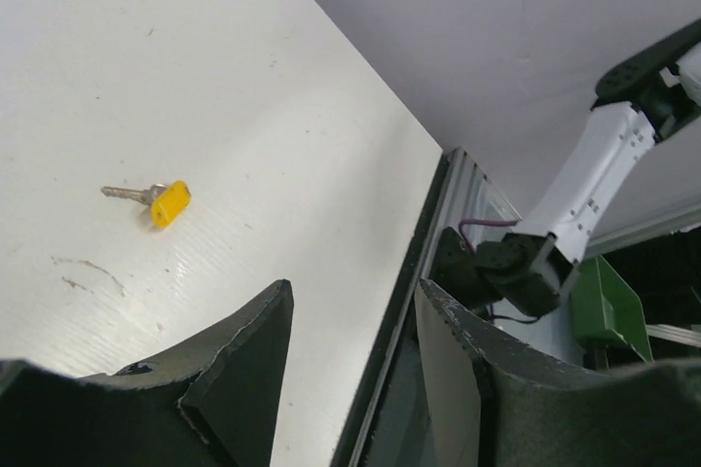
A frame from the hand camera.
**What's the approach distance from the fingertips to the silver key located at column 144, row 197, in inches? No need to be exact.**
6 in

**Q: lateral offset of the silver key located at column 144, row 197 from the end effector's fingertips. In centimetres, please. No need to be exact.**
16 cm left

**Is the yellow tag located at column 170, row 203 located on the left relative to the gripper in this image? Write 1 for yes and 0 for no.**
1

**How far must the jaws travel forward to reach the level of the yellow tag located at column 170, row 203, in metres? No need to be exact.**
0.14 m

